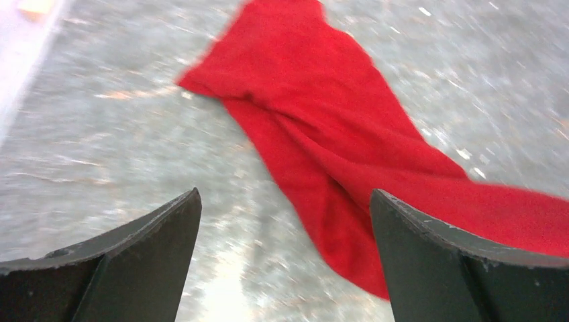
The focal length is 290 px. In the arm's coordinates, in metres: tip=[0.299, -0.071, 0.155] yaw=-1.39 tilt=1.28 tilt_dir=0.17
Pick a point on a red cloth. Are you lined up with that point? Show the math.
Red cloth: at (291, 75)
Where the gripper would land if lowered vertically: (283, 237)
Offset right in the image ≈ 0.007 m
Offset up in the image ≈ 0.151 m
Image right, in the arm's axes = (cos(yaw), sin(yaw)) = (cos(-1.39), sin(-1.39)) = (0.180, -0.984)
Image up, in the arm's axes = (-sin(yaw), cos(yaw)) = (0.984, 0.180)
Move = offset right × image right + offset up × image up = 0.007 × (0.180, -0.984) + 0.151 × (0.984, 0.180) = (0.150, 0.020) m
Goal = tip + move = (0.299, -0.071) + (0.150, 0.020) = (0.449, -0.051) m
Length of the move = √(0.150² + 0.020²) = 0.151 m
Lined up (within 0.02 m)? 0.151 ≥ 0.02, so no
